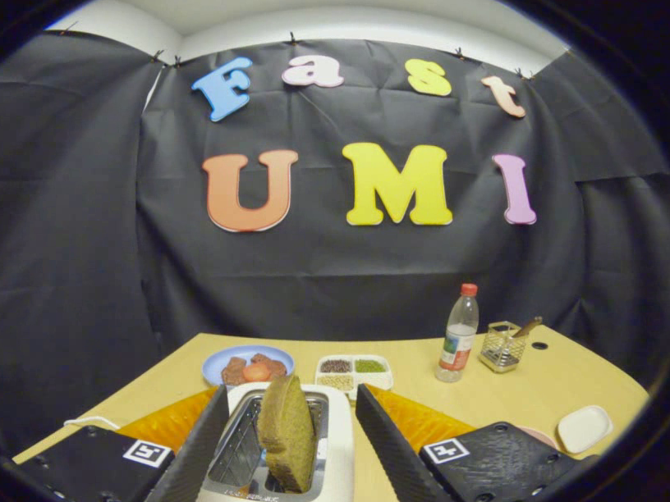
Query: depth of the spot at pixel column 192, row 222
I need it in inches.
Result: About 29.8 in.
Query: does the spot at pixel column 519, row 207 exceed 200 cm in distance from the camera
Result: No.
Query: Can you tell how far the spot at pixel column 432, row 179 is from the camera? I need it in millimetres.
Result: About 837 mm.
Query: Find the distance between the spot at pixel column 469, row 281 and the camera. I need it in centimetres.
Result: About 83.7 cm.
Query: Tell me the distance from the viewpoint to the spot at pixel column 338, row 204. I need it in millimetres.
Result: About 823 mm.
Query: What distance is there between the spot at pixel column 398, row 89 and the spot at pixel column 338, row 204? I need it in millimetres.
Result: About 618 mm.
